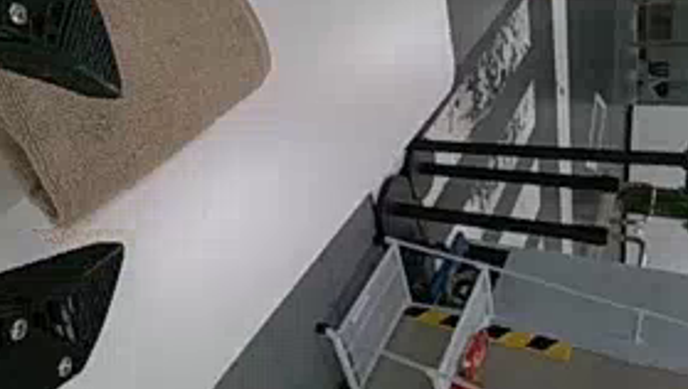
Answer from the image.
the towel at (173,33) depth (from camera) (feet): 1.0
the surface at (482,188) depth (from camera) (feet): 11.9
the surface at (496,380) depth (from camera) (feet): 7.3
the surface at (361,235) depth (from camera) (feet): 7.6
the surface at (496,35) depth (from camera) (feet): 11.7
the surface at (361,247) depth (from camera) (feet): 7.6
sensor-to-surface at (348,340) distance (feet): 7.0
